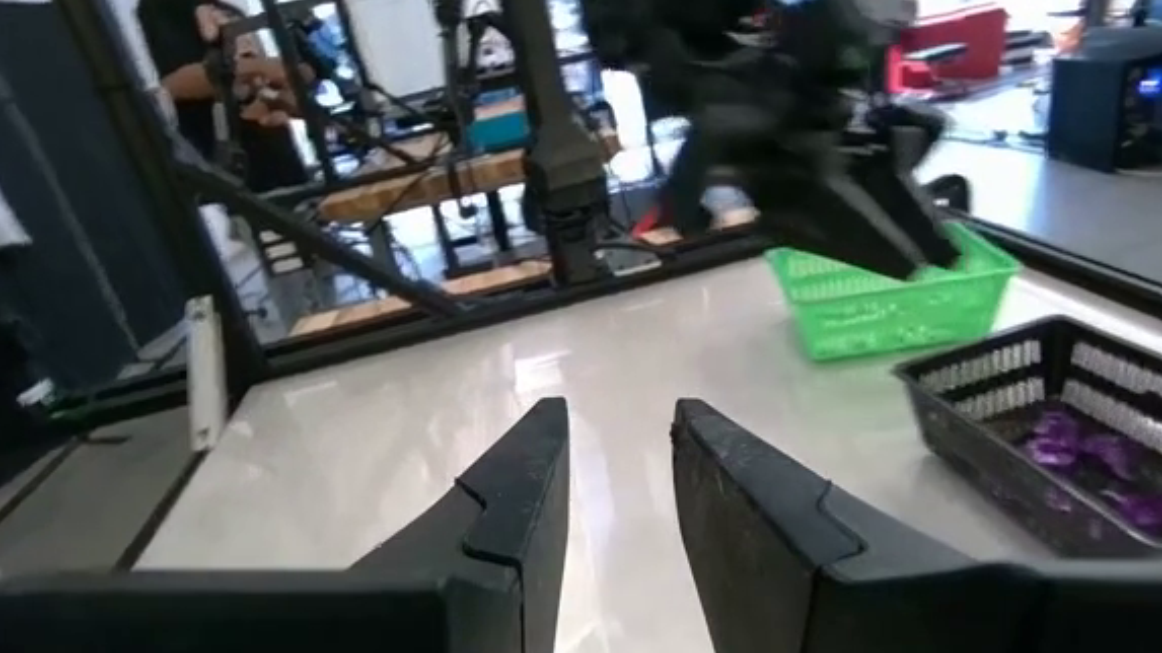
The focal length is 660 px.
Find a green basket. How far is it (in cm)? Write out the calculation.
Position in the image: (866, 315)
Edge pixels: (789, 307), (1012, 274)
Apparent span = √((1012 - 789)² + (307 - 274)²) = 225 px
Physical span ≈ 14.5 cm
Distance = focal length · physical span / apparent span = 660 · 14.5 / 225 = 42.5 cm
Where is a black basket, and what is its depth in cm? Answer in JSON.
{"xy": [1047, 368], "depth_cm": 37.7}
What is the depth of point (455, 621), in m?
0.035
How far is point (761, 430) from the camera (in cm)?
42.9
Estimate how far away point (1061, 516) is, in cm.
27.7
